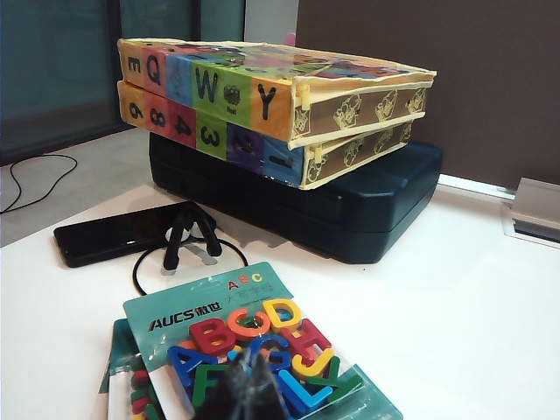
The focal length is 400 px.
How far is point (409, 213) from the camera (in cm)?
49.3
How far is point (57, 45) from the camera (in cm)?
215.4
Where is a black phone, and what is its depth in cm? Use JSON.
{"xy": [114, 234], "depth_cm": 43.2}
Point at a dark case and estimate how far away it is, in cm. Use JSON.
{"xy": [332, 210], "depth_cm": 42.9}
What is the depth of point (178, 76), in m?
0.45
